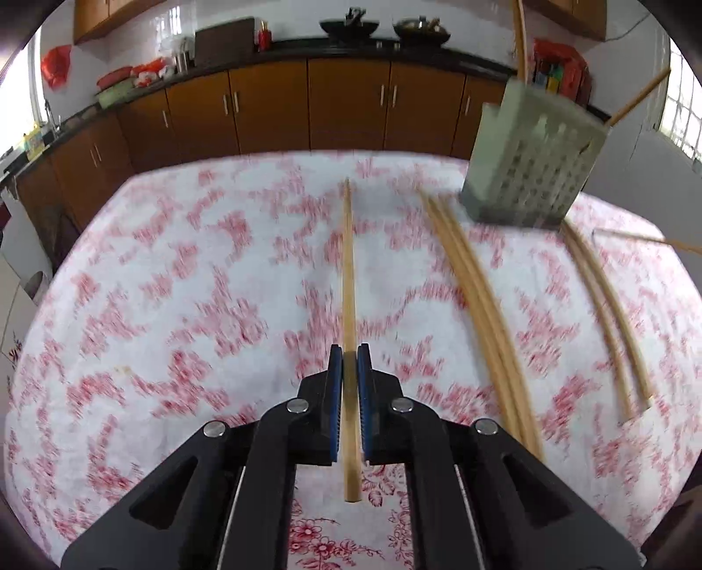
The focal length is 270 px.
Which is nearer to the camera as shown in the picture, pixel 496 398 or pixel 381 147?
pixel 496 398

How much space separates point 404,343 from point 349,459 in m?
0.075

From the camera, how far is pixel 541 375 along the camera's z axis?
0.446 ft

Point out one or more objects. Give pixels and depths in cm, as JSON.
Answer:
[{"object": "single wooden chopstick", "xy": [348, 263], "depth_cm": 16.8}, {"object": "green perforated utensil holder", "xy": [531, 171], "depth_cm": 18.5}]

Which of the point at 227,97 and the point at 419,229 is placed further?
the point at 227,97

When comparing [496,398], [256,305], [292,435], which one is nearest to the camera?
[292,435]

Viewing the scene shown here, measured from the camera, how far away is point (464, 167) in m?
0.306

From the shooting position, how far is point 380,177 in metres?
0.272

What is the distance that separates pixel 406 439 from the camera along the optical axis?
6.4 cm

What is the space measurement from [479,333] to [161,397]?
197 mm

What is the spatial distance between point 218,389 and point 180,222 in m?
0.176

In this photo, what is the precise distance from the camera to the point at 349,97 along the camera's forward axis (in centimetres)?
103.4

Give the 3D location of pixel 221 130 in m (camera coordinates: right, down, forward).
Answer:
(-0.650, -0.782, 1.095)

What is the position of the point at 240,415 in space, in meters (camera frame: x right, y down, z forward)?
(-0.057, 0.067, 0.120)

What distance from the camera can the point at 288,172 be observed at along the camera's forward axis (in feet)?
0.889

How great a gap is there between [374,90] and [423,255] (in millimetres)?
1193

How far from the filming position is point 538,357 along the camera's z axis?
145mm

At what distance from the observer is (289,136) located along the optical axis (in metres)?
1.173
